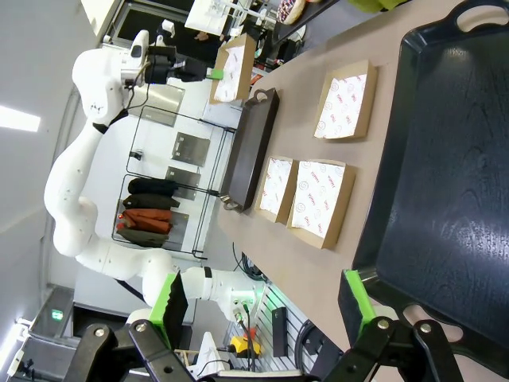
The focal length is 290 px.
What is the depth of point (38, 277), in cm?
301.4
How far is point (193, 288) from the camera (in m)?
0.92
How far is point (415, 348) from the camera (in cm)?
8.5
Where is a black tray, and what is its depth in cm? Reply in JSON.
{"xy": [242, 170], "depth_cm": 97.4}
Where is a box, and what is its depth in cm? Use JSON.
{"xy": [315, 195], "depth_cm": 53.5}
